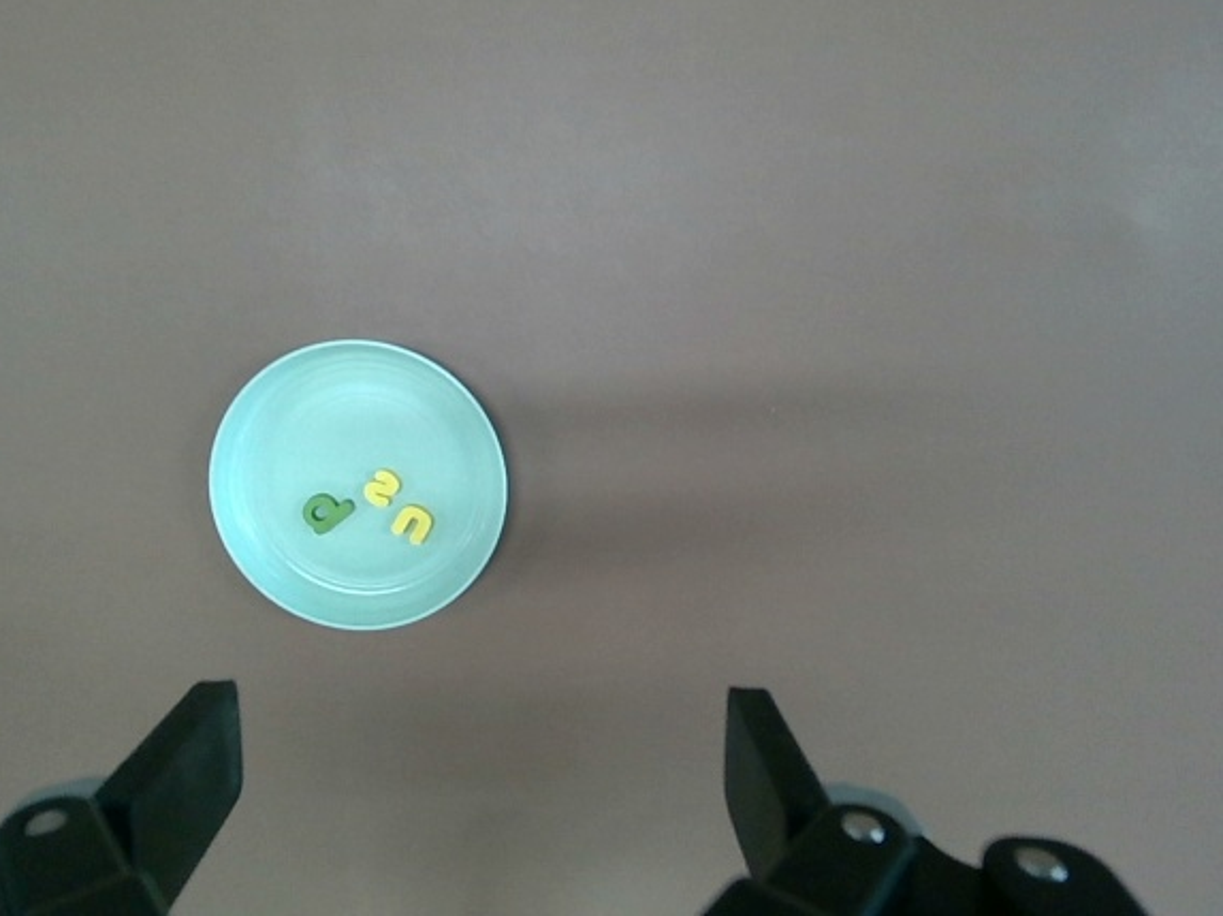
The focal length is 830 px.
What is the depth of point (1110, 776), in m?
0.595
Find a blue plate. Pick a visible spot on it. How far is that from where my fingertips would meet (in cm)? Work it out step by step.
Where the fingertips would meet: pixel (491, 707), depth: about 16.4 cm
Blue plate: pixel (357, 472), depth: about 56.8 cm
Forward = object depth - fingertip depth = 56.8 - 16.4 = 40.4 cm
Right of the fingertips: about -11.8 cm
Down from the fingertips: about -1.4 cm
Distance = sqrt(forward^2 + right^2 + down^2) = sqrt(40.4^2 + (-11.8)^2 + (-1.4)^2) = 42.1 cm
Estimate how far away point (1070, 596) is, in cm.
57.8
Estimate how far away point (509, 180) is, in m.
0.543
